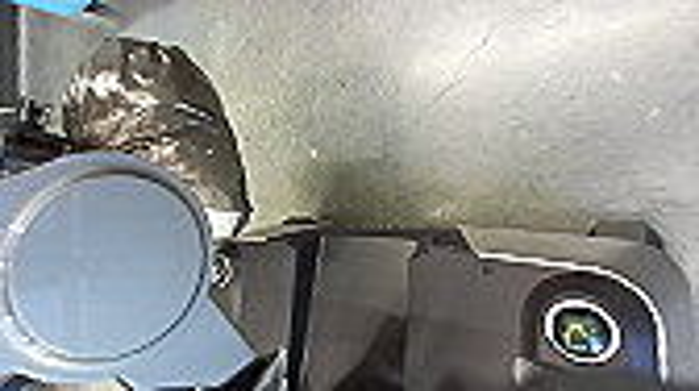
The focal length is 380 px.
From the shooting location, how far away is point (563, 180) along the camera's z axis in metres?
0.572

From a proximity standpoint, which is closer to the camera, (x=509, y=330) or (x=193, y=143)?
(x=509, y=330)

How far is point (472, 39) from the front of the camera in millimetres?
660

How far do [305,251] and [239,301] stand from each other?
0.159 meters

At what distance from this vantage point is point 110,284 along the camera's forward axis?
0.763 ft

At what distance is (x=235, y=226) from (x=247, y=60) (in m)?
0.685

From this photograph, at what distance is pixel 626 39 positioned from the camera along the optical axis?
527 millimetres

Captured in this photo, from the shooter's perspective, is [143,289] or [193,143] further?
[193,143]

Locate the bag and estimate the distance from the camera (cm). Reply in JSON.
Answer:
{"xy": [156, 114], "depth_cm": 47.0}

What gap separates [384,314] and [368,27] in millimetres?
592

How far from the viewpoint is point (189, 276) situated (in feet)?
0.871

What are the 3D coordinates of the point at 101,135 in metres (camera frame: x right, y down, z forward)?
(-0.305, -0.075, 0.464)

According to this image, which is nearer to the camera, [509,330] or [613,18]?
[509,330]

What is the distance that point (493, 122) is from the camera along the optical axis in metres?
0.638

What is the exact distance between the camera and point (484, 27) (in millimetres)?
648

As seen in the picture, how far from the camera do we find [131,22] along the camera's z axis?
153.3 cm

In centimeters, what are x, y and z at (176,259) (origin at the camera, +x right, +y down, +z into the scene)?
(-11.9, 4.5, 26.0)

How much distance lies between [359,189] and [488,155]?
0.895 feet
